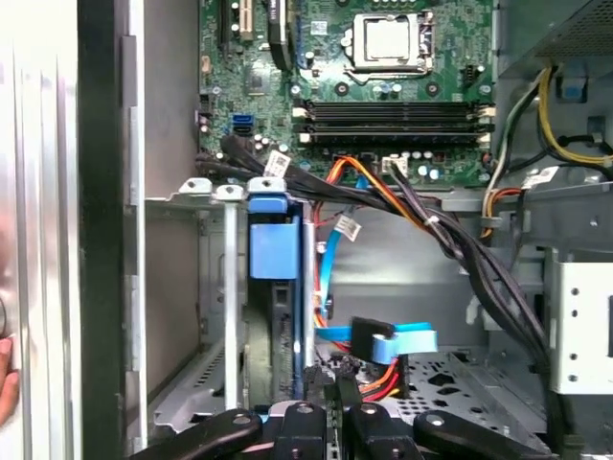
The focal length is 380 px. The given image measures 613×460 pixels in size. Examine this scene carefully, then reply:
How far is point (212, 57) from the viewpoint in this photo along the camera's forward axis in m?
0.317

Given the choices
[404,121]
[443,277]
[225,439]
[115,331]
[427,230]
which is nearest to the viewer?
[225,439]

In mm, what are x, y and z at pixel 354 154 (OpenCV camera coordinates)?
(39, -65, 309)

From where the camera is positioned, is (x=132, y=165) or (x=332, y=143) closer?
(x=132, y=165)

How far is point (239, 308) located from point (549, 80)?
293 millimetres

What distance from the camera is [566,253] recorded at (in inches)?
8.55

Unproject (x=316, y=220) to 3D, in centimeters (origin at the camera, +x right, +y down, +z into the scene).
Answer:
(0.7, -0.9, 26.5)

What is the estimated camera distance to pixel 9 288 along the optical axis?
0.349 meters

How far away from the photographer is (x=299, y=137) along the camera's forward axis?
12.40 inches

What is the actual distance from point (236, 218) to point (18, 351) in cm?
31.2

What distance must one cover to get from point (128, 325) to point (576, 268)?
20.4 centimetres

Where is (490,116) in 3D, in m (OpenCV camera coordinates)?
(0.145, -0.092, 0.295)

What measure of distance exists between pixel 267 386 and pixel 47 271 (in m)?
0.277

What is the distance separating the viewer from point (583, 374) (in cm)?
17.1

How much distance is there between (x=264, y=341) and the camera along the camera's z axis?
18.6 centimetres

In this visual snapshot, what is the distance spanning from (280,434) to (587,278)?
6.10 inches

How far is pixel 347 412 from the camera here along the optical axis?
0.380ft

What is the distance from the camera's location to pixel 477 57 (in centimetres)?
31.1

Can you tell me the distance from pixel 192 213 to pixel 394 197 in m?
0.164

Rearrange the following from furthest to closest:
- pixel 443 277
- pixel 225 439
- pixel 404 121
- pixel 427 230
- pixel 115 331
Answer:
pixel 443 277
pixel 404 121
pixel 427 230
pixel 115 331
pixel 225 439

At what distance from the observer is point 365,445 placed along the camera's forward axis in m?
0.092

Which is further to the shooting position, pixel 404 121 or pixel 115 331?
pixel 404 121
